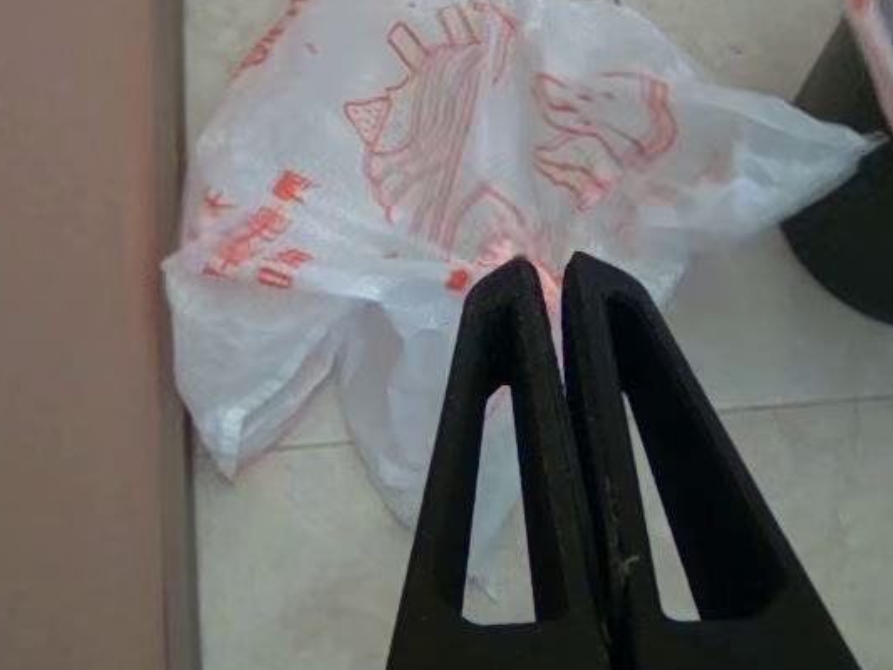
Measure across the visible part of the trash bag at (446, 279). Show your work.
Physical size: about 30.2 cm
Opposite edges: (352, 435), (614, 5)
Apparent size = sqrt((614 - 352)^2 + (435 - 5)^2) = 504 px
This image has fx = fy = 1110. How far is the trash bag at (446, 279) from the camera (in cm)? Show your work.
Depth = focal length * physical size / apparent size = 1110 * 30.2 / 504 = 66.5 cm
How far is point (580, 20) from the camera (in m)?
0.667
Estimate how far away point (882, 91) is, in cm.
46.5
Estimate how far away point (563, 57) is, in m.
0.658
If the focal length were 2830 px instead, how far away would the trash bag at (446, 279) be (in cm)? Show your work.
Depth = focal length * physical size / apparent size = 2830 * 30.2 / 504 = 169.6 cm
